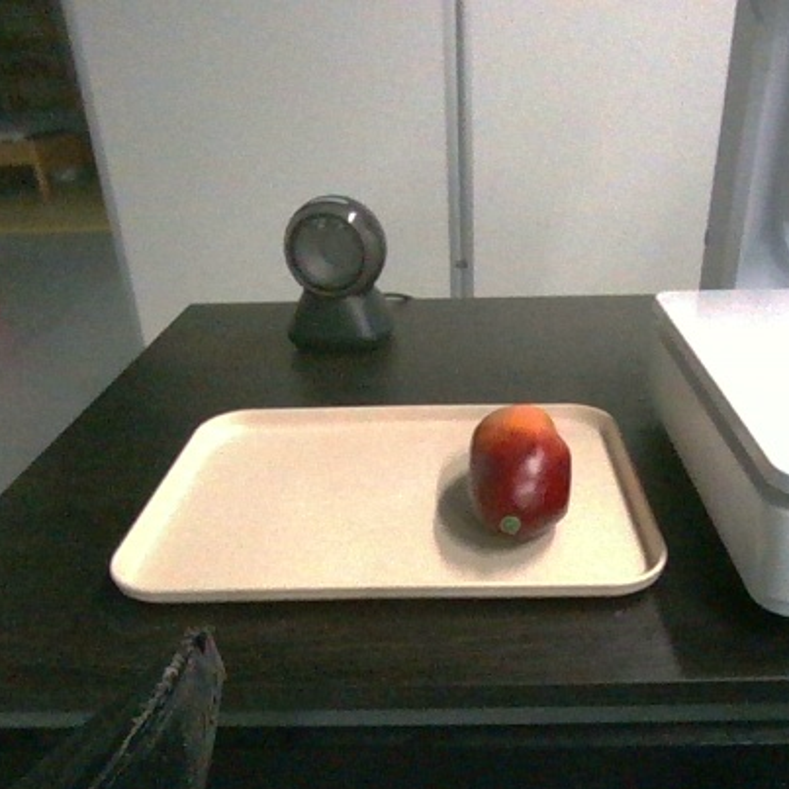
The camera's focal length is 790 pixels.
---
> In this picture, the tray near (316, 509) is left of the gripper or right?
left
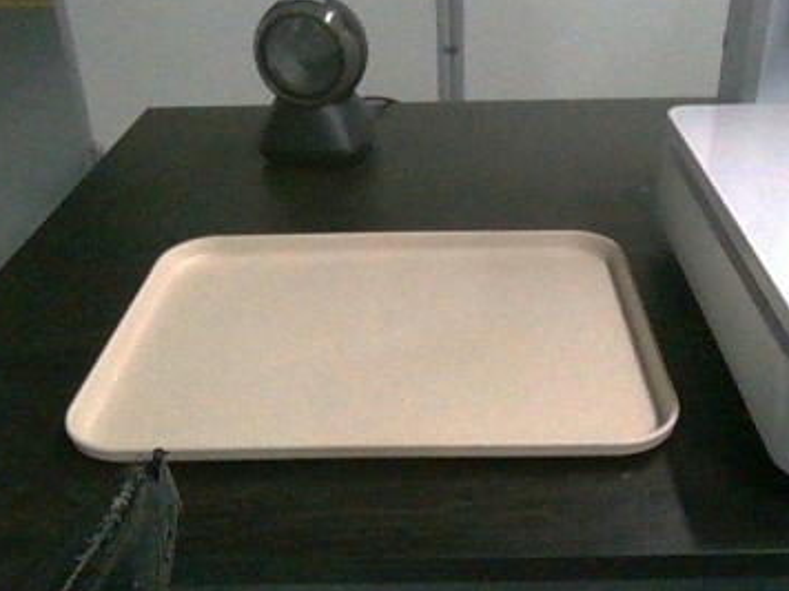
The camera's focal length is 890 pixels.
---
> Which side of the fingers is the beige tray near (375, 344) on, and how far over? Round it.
0.05 m left
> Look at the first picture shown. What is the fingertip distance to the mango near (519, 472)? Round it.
0.33 m
